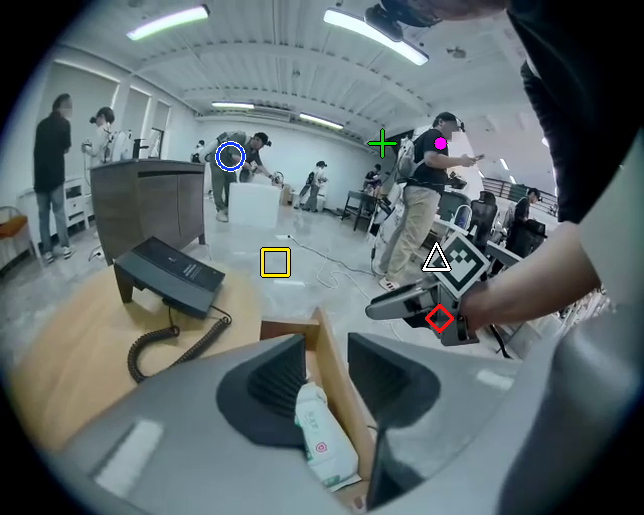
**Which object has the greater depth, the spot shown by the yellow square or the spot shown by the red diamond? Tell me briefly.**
The spot shown by the yellow square, it's more distant.

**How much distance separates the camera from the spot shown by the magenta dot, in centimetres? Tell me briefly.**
About 79 centimeters.

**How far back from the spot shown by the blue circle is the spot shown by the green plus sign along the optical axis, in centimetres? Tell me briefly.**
Roughly 209 centimeters.

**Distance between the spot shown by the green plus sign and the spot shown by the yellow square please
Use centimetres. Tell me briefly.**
They're about 487 centimeters apart.

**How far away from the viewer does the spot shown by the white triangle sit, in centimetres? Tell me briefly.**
The depth is 17 centimeters.

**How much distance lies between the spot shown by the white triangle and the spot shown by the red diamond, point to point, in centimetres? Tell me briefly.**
It comes to 8 centimeters.

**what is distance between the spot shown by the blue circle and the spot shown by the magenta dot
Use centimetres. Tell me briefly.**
The distance is about 241 centimeters.

